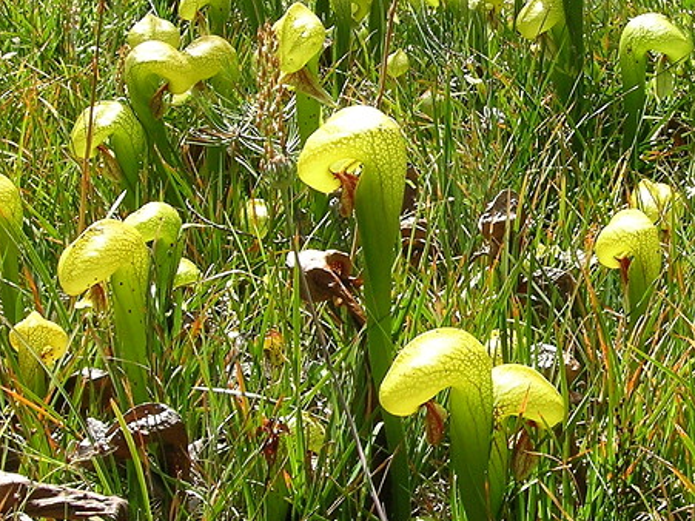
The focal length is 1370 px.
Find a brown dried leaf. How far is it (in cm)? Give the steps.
Location: (142, 438)
Endpoints: (79, 444), (187, 436)
Size in pixels = √((187 - 79)² + (444 - 436)²) = 108 px
Real size ≈ 10.8 cm
Distance = focal length × real size / size in pixels = 1370 × 10.8 / 108 = 137.0 cm
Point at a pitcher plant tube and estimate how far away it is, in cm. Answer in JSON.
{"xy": [378, 211], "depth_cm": 133.4}
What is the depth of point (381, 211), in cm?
133.4
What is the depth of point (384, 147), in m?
1.309
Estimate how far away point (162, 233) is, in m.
1.539
